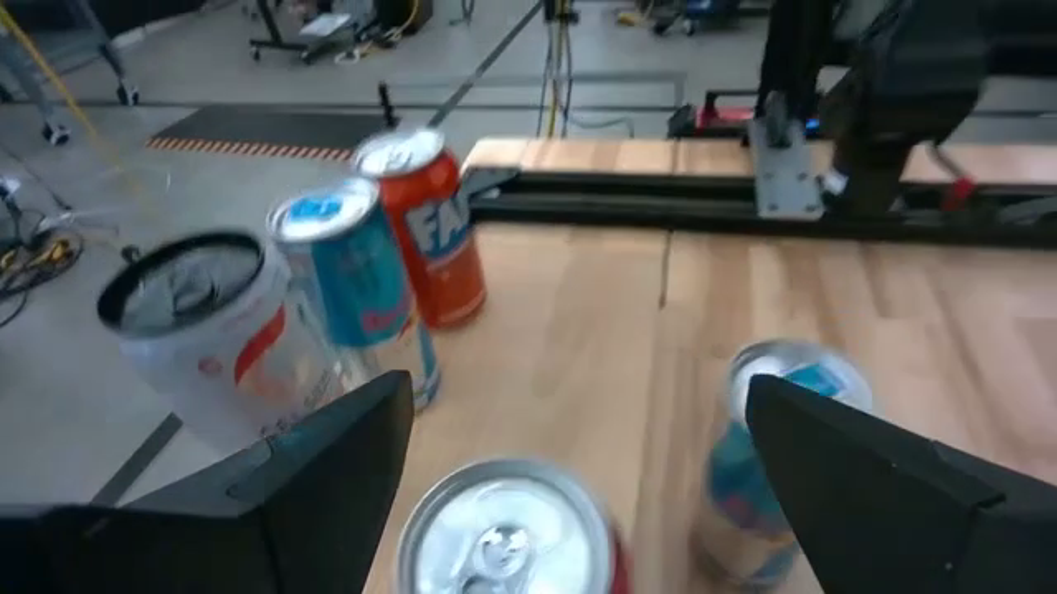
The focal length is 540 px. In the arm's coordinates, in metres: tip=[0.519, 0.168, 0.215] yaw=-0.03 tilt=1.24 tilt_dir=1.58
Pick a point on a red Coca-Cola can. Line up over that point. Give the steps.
Red Coca-Cola can: at (512, 533)
Where the gripper would land: (593, 512)
Gap right in the picture ≈ -0.021 m
Gap up in the picture ≈ -0.005 m
Picture right, in the arm's axes = (cos(yaw), sin(yaw)) = (cos(-0.03), sin(-0.03)) = (1.000, -0.030)
Picture up, in the arm's axes = (-sin(yaw), cos(yaw)) = (0.030, 1.000)
Move = gap right × picture right + gap up × picture up = -0.021 × (1.000, -0.030) + (-0.005) × (0.030, 1.000) = (-0.021, -0.004) m
New position = tip + move = (0.519, 0.168) + (-0.021, -0.004) = (0.498, 0.164) m
Length of the move = √((-0.021)² + (-0.004)²) = 0.021 m
Lined up to begin with (within 0.02 m)? 0.021 ≥ 0.02, so no
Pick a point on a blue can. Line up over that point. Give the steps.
Blue can: at (327, 225)
Where the gripper would land: (593, 512)
Gap right in the picture ≈ -0.106 m
Gap up in the picture ≈ 0.132 m
Picture right, in the arm's axes = (cos(yaw), sin(yaw)) = (cos(-0.03), sin(-0.03)) = (1.000, -0.030)
Picture up, in the arm's axes = (-sin(yaw), cos(yaw)) = (0.030, 1.000)
Move = gap right × picture right + gap up × picture up = -0.106 × (1.000, -0.030) + 0.132 × (0.030, 1.000) = (-0.102, 0.135) m
New position = tip + move = (0.519, 0.168) + (-0.102, 0.135) = (0.417, 0.303) m
Length of the move = √((-0.102)² + 0.135²) = 0.169 m
Lined up to begin with (within 0.02 m)? 0.169 ≥ 0.02, so no
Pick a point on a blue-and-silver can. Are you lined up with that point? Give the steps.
Blue-and-silver can: at (747, 546)
Where the gripper would land: (593, 512)
Gap right in the picture ≈ 0.067 m
Gap up in the picture ≈ 0.043 m (as if seen from straight overhead; perspective puts the point's pixel below the landing spot)
Picture right, in the arm's axes = (cos(yaw), sin(yaw)) = (cos(-0.03), sin(-0.03)) = (1.000, -0.030)
Picture up, in the arm's axes = (-sin(yaw), cos(yaw)) = (0.030, 1.000)
Move = gap right × picture right + gap up × picture up = 0.067 × (1.000, -0.030) + 0.043 × (0.030, 1.000) = (0.068, 0.041) m
New position = tip + move = (0.519, 0.168) + (0.068, 0.041) = (0.587, 0.209) m
Length of the move = √(0.068² + 0.041²) = 0.079 m
Lined up (within 0.02 m)? 0.079 ≥ 0.02, so no
